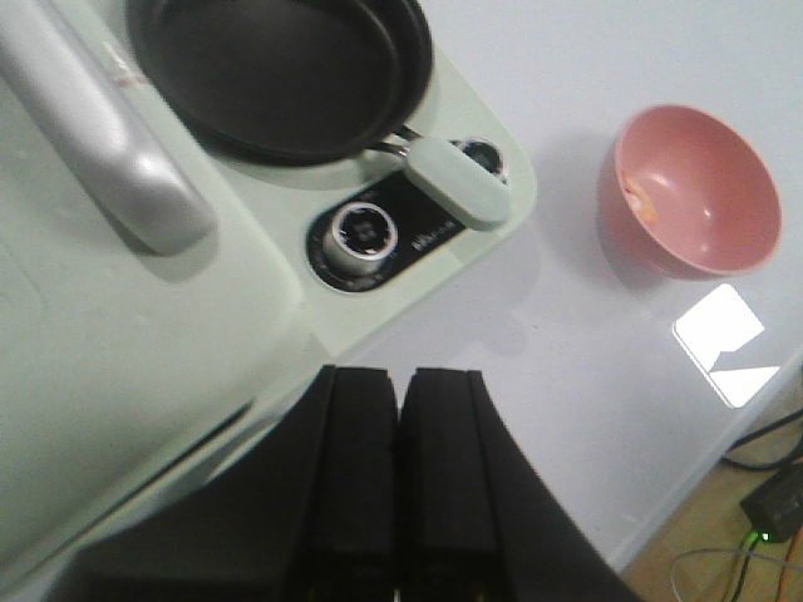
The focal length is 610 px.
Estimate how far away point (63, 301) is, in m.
0.209
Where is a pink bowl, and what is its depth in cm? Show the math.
Location: (690, 203)
Endpoints: (610, 155), (778, 240)
Size in the image = √((778 − 610)² + (240 − 155)²) = 188 px
True size ≈ 13.5 cm
Distance = focal length × true size / size in the image = 610 × 13.5 / 188 = 43.8 cm
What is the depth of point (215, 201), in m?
0.226
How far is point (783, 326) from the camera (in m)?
0.480
